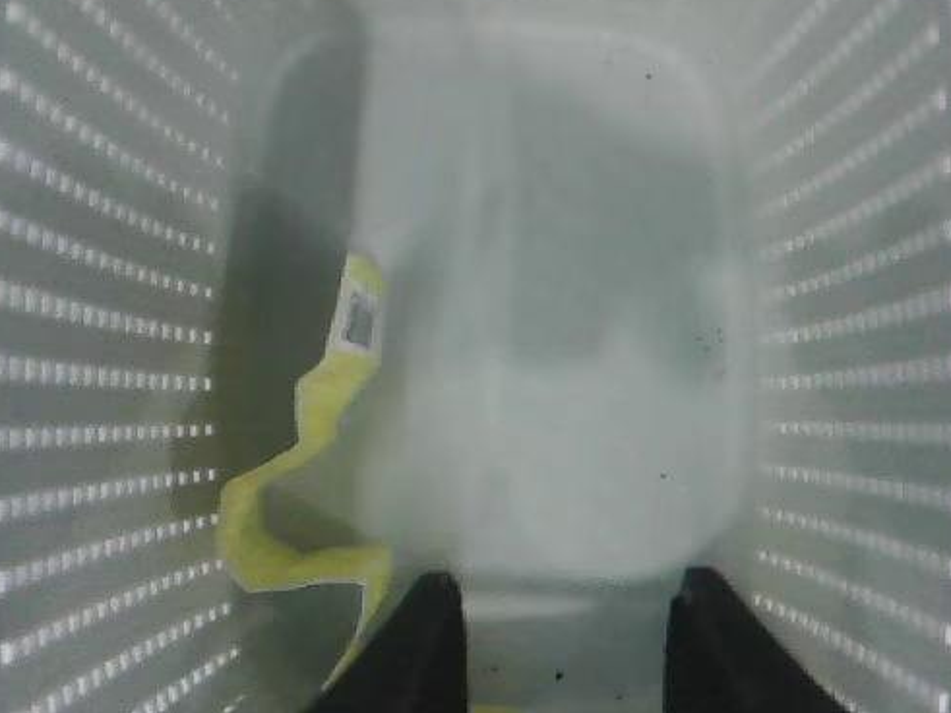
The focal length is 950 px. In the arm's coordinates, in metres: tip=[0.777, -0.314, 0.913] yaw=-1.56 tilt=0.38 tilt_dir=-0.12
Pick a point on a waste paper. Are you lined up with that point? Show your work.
Waste paper: pixel (250, 531)
Where the gripper would land: (532, 483)
Gap right in the picture ~ -0.064 m
Gap up in the picture ~ -0.008 m
Picture right, in the arm's axes = (cos(yaw), sin(yaw)) = (cos(-1.56), sin(-1.56)) = (0.011, -1.000)
Picture up, in the arm's axes = (-sin(yaw), cos(yaw)) = (1.000, 0.011)
Move = gap right * picture right + gap up * picture up = -0.064 * (0.011, -1.000) + (-0.008) * (1.000, 0.011) = (-0.009, 0.064) m
New position = tip + move = (0.777, -0.314) + (-0.009, 0.064) = (0.768, -0.250) m
Distance to move = sqrt((-0.009)**2 + 0.064**2) = 0.065 m
Lined up (within 0.02 m)? 0.065 >= 0.02, so no
